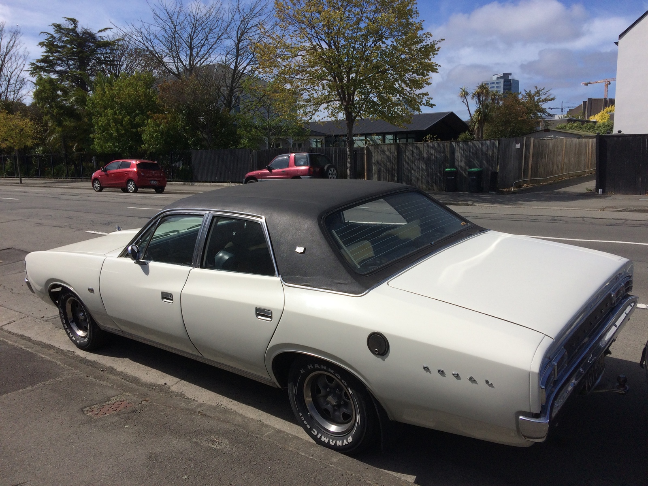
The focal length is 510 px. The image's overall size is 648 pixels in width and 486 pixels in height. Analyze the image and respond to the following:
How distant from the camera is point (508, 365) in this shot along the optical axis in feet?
7.43

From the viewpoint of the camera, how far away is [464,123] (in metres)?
42.9

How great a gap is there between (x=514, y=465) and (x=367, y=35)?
1760 centimetres

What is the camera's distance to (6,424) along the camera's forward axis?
11.8ft

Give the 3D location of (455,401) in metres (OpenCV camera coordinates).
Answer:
(0.63, 0.76, 2.44)

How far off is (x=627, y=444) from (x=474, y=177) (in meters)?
17.4

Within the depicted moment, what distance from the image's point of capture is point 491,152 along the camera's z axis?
1955 centimetres

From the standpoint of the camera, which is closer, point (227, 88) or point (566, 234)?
point (566, 234)

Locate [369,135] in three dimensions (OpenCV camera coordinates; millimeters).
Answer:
(3685, -8663, 41000)

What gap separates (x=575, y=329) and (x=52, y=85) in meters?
38.9

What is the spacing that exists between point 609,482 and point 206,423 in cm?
248

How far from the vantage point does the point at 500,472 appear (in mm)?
2859

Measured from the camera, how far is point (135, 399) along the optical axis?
3.94 metres

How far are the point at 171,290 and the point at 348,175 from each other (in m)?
17.9

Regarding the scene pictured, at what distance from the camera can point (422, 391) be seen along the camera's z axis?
252 centimetres

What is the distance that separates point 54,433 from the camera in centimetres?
347

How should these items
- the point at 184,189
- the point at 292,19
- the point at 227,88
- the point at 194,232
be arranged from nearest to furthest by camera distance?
the point at 194,232, the point at 292,19, the point at 184,189, the point at 227,88

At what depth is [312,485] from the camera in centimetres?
278

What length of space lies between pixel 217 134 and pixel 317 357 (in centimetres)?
3074

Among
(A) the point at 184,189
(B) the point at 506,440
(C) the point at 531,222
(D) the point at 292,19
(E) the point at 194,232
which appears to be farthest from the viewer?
(A) the point at 184,189

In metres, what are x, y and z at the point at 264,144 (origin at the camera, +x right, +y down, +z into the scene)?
(-4.65, -7.68, 39.47)

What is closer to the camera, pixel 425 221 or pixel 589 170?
pixel 425 221

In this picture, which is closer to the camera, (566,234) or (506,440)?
(506,440)
